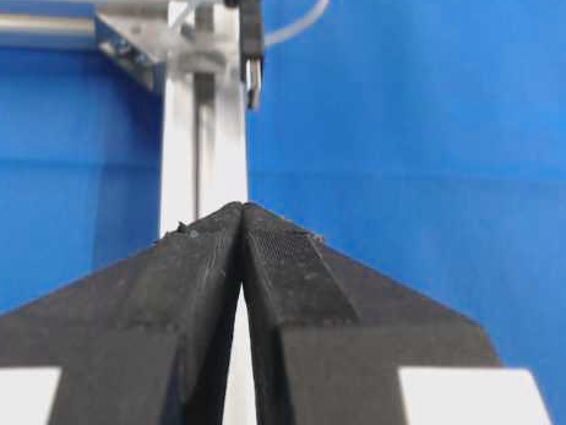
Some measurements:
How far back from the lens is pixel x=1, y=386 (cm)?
6.5 centimeters.
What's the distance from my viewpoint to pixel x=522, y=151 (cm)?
33.7 centimeters.
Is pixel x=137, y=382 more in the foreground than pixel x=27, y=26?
Yes.
